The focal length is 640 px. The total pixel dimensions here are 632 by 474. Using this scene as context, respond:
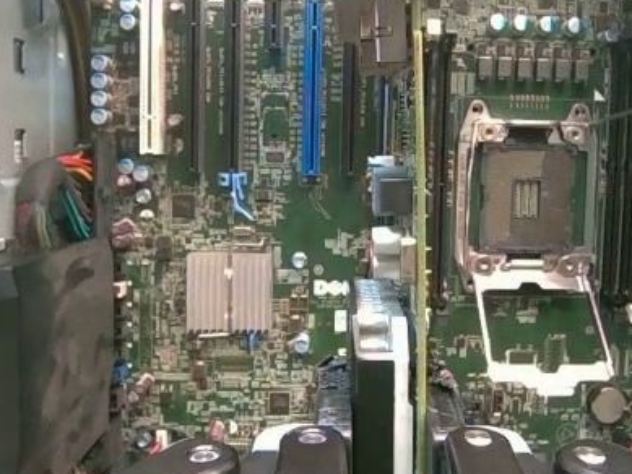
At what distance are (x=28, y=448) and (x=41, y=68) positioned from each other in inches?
6.47

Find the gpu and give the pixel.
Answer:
(382, 341)

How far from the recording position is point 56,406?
0.267 meters

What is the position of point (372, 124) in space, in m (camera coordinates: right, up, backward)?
(0.030, 0.059, -0.333)

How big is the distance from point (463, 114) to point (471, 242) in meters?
0.069

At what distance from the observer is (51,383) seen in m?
0.260

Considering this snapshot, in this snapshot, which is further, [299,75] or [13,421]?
[299,75]

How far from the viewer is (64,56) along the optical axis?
12.51 inches

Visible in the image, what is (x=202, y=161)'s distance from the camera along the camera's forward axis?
1.105 ft

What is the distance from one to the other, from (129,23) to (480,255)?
21.8 cm

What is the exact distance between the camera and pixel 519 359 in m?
0.352

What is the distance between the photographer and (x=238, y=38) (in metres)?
0.328

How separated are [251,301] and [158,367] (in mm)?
62

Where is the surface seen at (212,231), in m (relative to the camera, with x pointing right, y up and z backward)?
(-0.055, 0.003, -0.343)

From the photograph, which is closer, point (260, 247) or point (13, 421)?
point (13, 421)

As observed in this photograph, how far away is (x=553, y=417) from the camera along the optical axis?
0.356 m

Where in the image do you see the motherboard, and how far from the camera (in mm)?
(241, 171), 338 mm

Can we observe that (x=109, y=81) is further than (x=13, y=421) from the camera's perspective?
Yes

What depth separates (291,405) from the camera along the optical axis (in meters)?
0.356
